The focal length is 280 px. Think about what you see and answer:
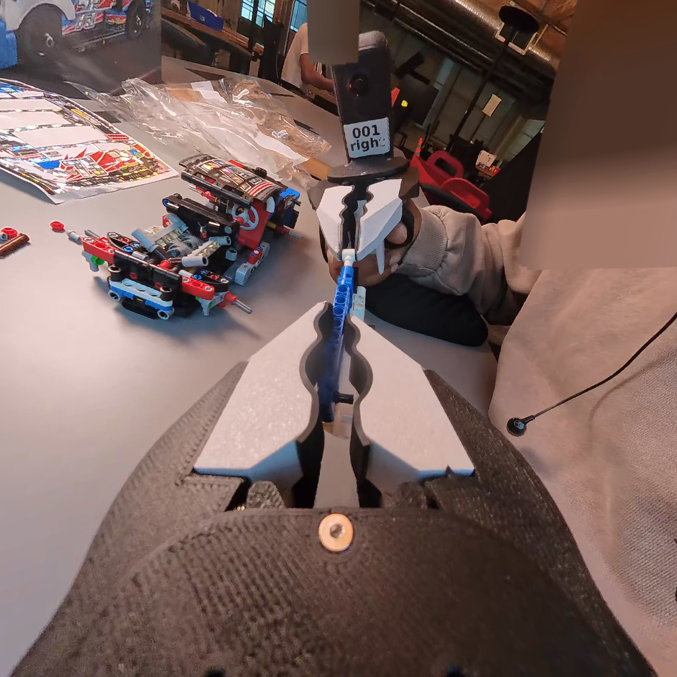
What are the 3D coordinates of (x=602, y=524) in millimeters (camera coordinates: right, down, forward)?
(157, 111, 169)

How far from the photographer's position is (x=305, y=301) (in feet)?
0.926

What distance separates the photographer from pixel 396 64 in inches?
181.45

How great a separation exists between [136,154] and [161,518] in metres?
0.428

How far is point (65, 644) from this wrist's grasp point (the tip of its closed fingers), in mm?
132

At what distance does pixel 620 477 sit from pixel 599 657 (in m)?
0.189

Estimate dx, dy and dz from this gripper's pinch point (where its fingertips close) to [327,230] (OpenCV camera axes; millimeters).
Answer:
(-7, -58, 39)

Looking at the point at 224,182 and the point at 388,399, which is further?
the point at 224,182

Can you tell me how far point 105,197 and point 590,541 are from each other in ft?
1.535

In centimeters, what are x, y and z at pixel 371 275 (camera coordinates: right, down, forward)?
(3.3, -6.3, 28.5)

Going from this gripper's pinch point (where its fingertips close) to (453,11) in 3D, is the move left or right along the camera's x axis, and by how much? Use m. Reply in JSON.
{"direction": "right", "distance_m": 1.698}

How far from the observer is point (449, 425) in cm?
7.5

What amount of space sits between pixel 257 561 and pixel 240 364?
6.0cm

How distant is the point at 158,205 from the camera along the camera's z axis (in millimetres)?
301

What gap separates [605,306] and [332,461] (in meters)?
0.226

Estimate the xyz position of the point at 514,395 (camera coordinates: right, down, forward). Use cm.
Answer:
(15.5, 5.0, 25.1)

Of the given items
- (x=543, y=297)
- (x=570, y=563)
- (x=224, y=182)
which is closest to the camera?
(x=570, y=563)

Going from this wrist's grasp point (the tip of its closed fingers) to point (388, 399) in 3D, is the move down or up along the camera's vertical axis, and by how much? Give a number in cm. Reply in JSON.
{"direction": "down", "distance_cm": 3.2}

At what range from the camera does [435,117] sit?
15.827 feet

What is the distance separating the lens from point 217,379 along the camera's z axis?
0.606ft

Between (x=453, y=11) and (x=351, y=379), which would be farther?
(x=453, y=11)

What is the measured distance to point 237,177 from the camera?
0.252m

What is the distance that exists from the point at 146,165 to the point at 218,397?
1.276 ft

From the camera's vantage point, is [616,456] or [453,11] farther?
[453,11]

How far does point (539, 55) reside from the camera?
4460 millimetres

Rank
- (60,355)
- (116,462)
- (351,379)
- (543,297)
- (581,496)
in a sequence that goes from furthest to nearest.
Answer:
1. (543,297)
2. (581,496)
3. (60,355)
4. (116,462)
5. (351,379)

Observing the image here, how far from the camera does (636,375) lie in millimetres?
174
